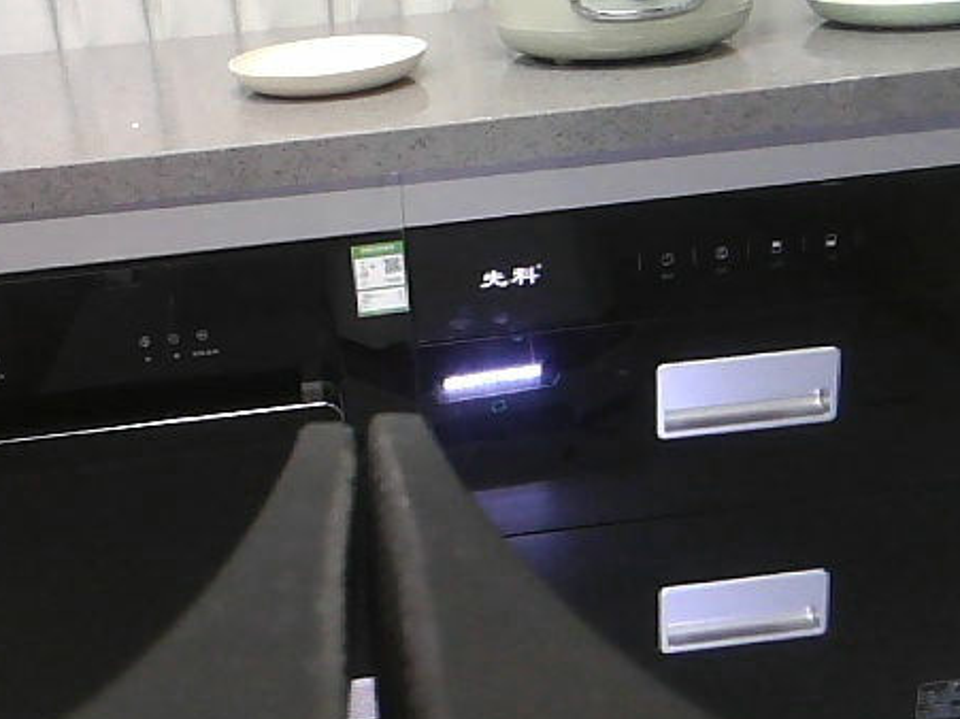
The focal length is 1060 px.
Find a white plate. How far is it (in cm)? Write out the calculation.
Pixel: (365, 69)
Edge pixels: (238, 75), (422, 55)
Size in the image = √((422 − 238)² + (75 − 55)²) = 185 px
Actual size ≈ 17.2 cm
Distance from the camera = focal length × actual size / size in the image = 1060 × 17.2 / 185 = 98.6 cm
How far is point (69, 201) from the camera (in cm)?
85.1
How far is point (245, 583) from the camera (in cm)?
8.4
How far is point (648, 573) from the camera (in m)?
1.01
